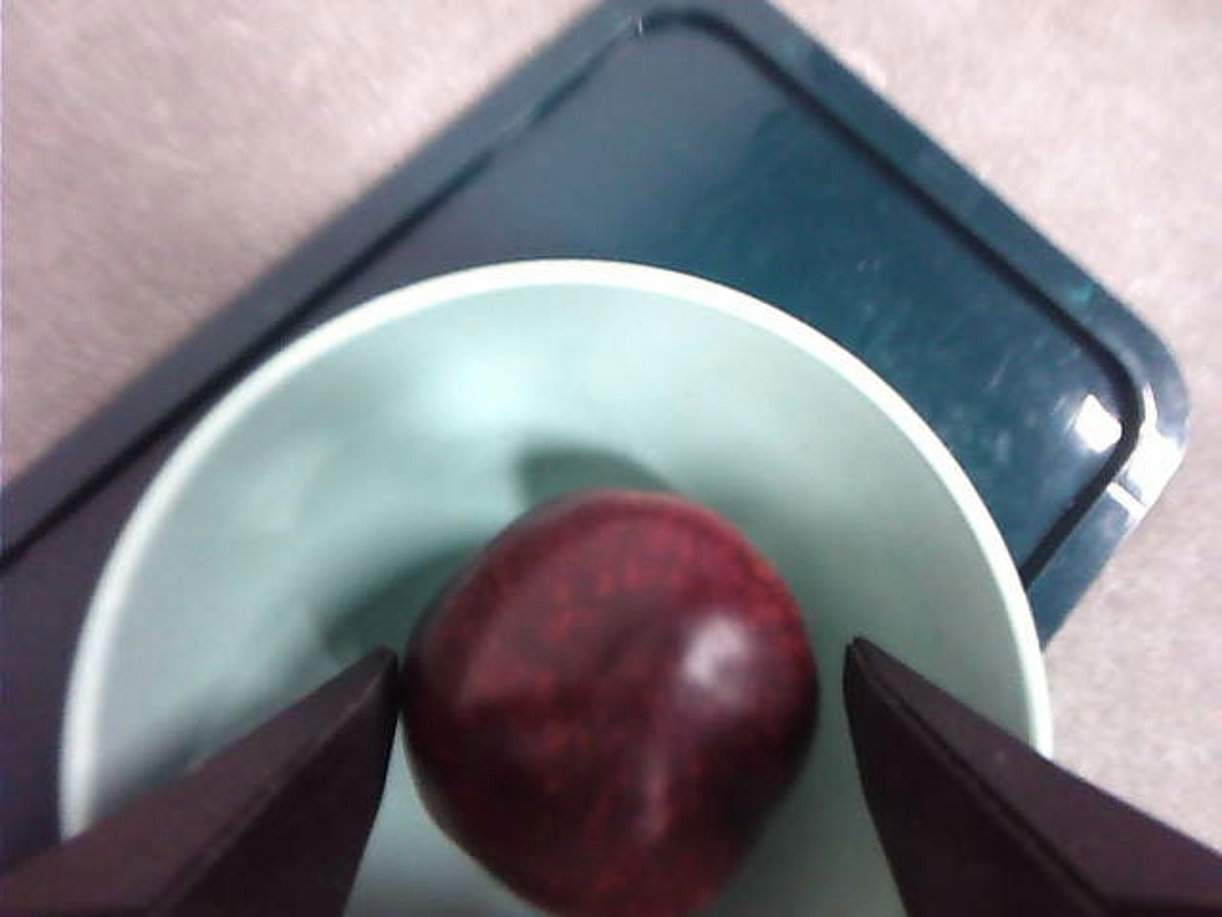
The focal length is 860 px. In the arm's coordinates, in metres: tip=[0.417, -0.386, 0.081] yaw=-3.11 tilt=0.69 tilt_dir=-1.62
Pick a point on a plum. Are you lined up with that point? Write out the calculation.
Plum: pixel (611, 700)
Going straight down, the gripper lands at: (632, 668)
Gap right in the image: about -0.004 m
Gap up in the image: about -0.006 m
Image right, in the arm's axes = (cos(yaw), sin(yaw)) = (cos(-3.11), sin(-3.11)) = (-1.000, -0.032)
Image up, in the arm's axes = (-sin(yaw), cos(yaw)) = (0.032, -1.000)
Move = gap right * image right + gap up * image up = -0.004 * (-1.000, -0.032) + (-0.006) * (0.032, -1.000) = (0.004, 0.006) m
Target = tip + move = (0.417, -0.386) + (0.004, 0.006) = (0.421, -0.380) m
Length of the move = sqrt(0.004^2 + 0.006^2) = 0.007 m
Lined up (within 0.02 m)? 0.007 < 0.02, so yes
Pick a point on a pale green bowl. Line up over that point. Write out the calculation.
Pale green bowl: pixel (304, 495)
Going straight down, the gripper lands at: (632, 668)
Gap right in the image: about -0.050 m
Gap up in the image: about 0.027 m
Image right, in the arm's axes = (cos(yaw), sin(yaw)) = (cos(-3.11), sin(-3.11)) = (-1.000, -0.032)
Image up, in the arm's axes = (-sin(yaw), cos(yaw)) = (0.032, -1.000)
Move = gap right * image right + gap up * image up = -0.050 * (-1.000, -0.032) + 0.027 * (0.032, -1.000) = (0.051, -0.025) m
Target = tip + move = (0.417, -0.386) + (0.051, -0.025) = (0.468, -0.411) m
Length of the move = sqrt(0.051^2 + (-0.025)^2) = 0.057 m
Already lined up (within 0.02 m)? 0.057 >= 0.02, so no
